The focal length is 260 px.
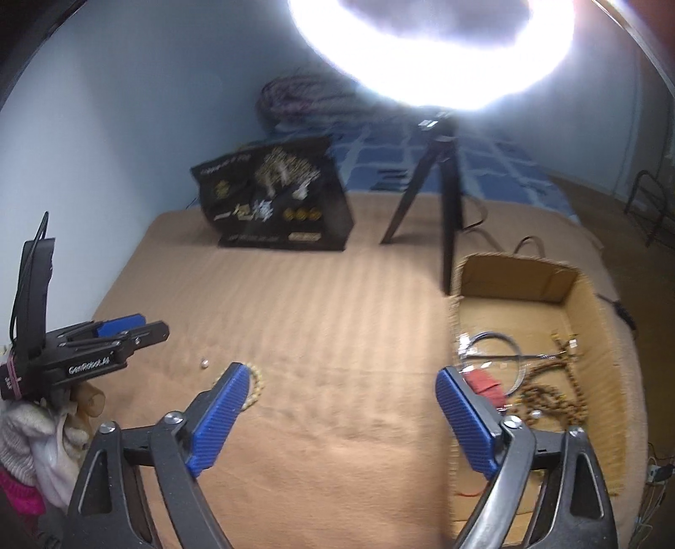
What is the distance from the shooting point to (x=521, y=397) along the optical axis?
191 millimetres

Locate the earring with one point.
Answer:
(205, 363)

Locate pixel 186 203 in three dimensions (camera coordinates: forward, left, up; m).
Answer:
(0.637, 0.452, 0.265)

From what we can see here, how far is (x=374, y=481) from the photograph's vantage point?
178mm

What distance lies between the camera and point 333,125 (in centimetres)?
87.1

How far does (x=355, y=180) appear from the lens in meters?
0.532

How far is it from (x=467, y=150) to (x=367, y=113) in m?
0.431

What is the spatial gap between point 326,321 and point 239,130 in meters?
0.886

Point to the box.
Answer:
(590, 305)

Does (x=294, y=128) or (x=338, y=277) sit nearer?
(x=338, y=277)

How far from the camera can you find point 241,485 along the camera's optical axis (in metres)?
0.184

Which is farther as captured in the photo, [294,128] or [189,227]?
[294,128]

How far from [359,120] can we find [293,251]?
0.773 m

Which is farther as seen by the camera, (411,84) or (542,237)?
(542,237)

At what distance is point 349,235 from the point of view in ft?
1.241

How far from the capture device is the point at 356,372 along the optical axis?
249mm

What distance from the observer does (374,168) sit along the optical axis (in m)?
0.563

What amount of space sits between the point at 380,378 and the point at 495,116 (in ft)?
4.948

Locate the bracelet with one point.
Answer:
(257,380)

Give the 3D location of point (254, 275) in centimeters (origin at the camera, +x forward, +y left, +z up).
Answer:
(36.3, 12.4, 2.6)
